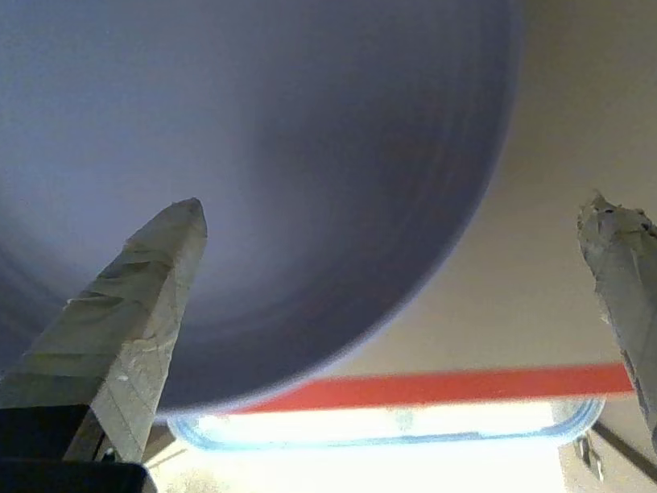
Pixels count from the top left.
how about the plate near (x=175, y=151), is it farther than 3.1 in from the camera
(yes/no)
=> Yes
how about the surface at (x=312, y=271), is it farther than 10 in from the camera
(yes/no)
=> No
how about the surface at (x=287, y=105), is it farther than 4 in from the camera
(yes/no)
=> Yes
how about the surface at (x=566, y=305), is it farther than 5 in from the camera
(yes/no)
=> Yes
